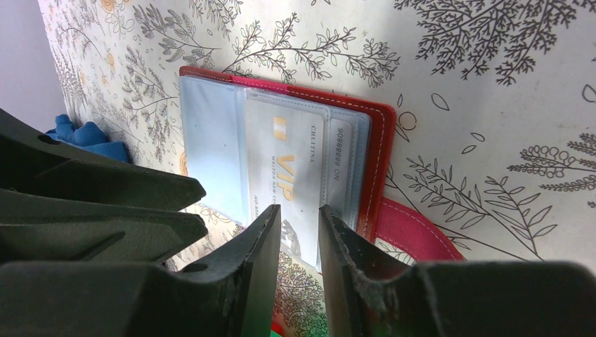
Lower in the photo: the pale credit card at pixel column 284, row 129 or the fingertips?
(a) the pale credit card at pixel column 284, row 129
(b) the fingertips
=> (b) the fingertips
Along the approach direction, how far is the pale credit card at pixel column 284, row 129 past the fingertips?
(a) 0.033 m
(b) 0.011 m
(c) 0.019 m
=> (a) 0.033 m
